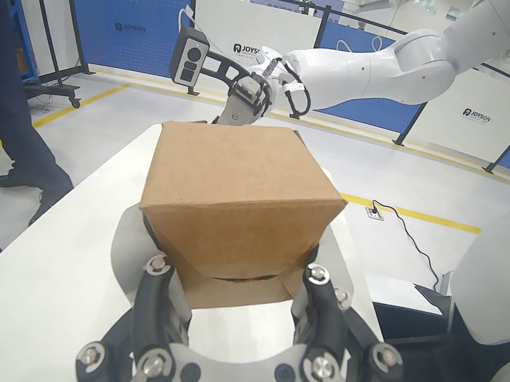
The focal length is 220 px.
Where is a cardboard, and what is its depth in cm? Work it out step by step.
Position in the image: (237, 204)
Edge pixels: (144, 213), (329, 222)
Apparent size = sqrt((329 - 144)^2 + (222 - 213)^2) = 185 px
Actual size: about 7.3 cm
Distance = focal length * actual size / apparent size = 220 * 7.3 / 185 = 8.7 cm
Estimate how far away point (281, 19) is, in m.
2.265
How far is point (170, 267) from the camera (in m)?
0.088
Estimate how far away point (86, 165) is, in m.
1.475
